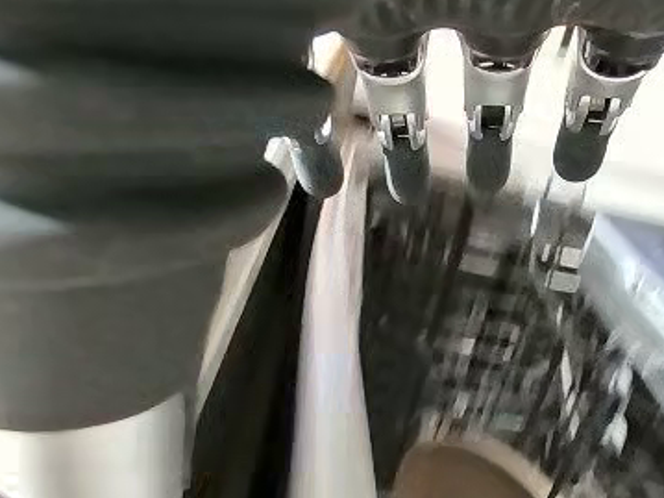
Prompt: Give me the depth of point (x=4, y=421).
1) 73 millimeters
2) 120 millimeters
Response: 1

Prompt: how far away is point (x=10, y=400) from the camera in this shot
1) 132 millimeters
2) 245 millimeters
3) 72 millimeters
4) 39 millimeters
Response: 3

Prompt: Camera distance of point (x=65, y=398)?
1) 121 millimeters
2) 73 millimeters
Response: 2

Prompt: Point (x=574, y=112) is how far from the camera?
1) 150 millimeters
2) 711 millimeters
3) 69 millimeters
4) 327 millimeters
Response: 1

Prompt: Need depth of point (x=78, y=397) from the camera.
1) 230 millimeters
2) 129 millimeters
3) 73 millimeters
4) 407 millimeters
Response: 3

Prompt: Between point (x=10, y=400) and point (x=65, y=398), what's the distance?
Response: 6 millimeters.

